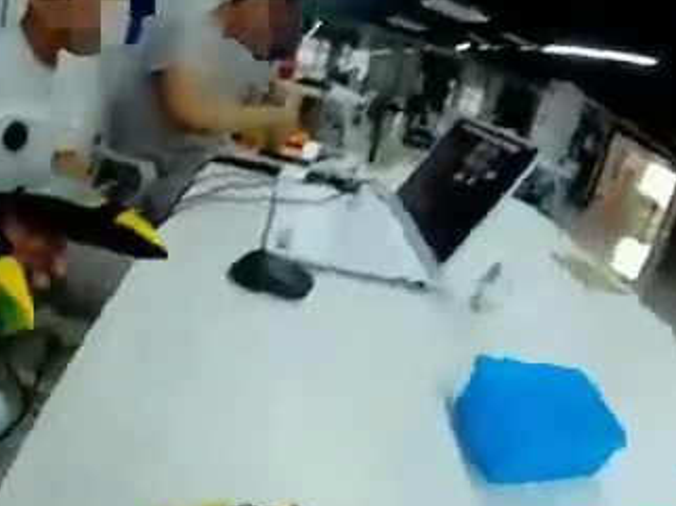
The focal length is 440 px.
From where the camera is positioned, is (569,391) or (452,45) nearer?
(569,391)

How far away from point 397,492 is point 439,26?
5342 mm

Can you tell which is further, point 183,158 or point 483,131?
point 183,158

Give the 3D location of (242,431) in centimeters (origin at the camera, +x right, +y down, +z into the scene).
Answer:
(-7.0, 13.6, 31.4)

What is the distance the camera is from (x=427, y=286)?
24.89 inches

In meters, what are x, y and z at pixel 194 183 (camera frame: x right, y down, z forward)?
(-0.274, -0.138, 0.822)

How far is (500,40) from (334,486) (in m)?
5.332

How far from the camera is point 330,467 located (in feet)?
1.009

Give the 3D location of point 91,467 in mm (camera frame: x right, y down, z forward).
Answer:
(-161, 144, 238)

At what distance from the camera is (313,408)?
14.21 inches

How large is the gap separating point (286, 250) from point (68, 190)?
0.344 metres

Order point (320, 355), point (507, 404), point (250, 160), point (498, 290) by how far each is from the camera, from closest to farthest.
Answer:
point (507, 404) < point (320, 355) < point (498, 290) < point (250, 160)

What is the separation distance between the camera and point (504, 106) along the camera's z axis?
4.676 metres

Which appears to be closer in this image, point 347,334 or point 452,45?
point 347,334

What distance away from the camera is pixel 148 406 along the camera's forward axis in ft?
1.005

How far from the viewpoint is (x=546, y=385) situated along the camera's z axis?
17.31 inches

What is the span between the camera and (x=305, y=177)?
3.376ft

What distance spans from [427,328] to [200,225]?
0.356 metres

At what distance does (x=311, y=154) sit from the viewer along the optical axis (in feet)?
4.279

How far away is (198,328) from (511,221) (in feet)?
3.551

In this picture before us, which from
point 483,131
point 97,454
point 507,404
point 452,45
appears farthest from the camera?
point 452,45

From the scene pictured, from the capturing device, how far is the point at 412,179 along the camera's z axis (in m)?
0.891

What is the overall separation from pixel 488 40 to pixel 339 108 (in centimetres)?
201.3
